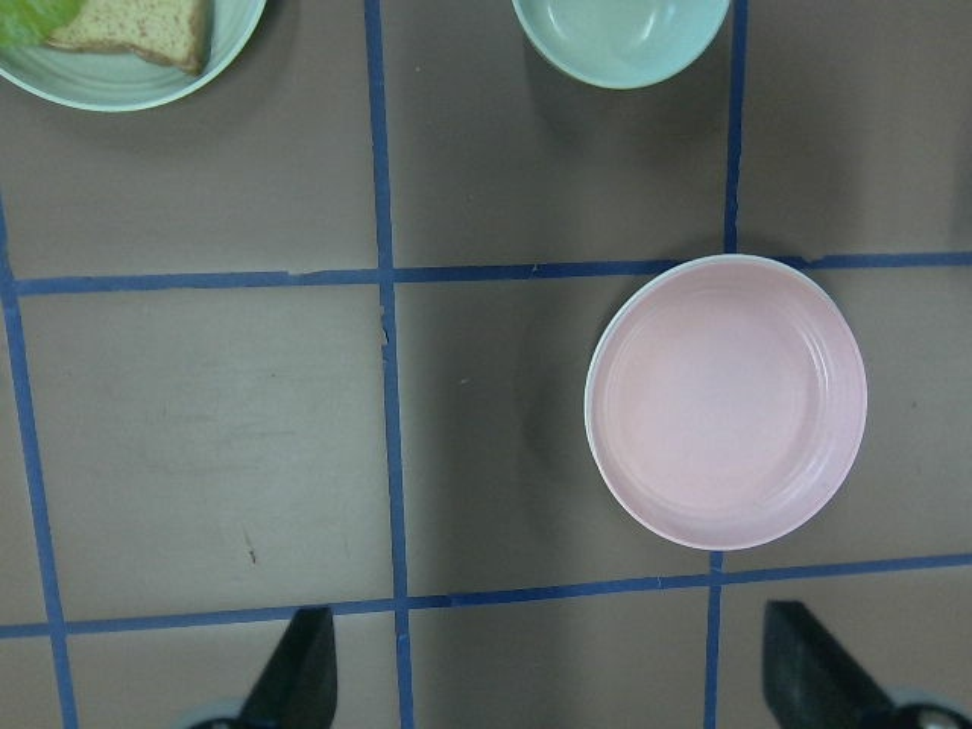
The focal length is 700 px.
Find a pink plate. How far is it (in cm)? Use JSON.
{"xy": [726, 394], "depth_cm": 51.2}
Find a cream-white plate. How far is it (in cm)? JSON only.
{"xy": [96, 82], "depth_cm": 42.6}
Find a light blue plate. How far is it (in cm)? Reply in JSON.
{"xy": [612, 44], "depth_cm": 45.7}
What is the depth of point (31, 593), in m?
0.489
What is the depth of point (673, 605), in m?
0.547
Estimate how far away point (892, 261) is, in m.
0.516
